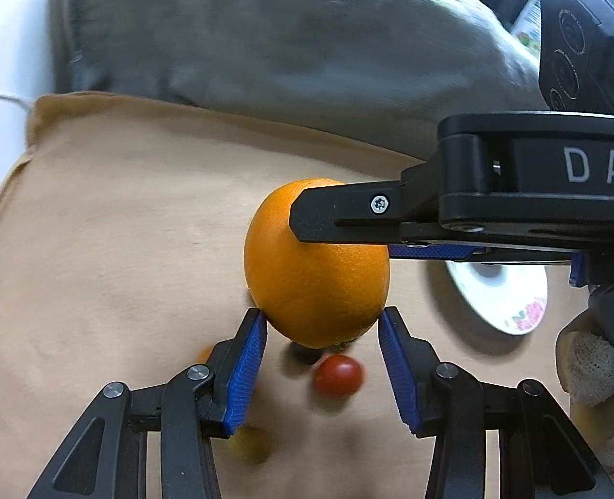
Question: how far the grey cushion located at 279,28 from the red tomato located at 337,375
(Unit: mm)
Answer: 262 mm

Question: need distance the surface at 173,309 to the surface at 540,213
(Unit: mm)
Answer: 209 mm

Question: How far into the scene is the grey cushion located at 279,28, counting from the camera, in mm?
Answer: 187 mm

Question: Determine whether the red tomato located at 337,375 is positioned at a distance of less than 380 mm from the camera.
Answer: yes

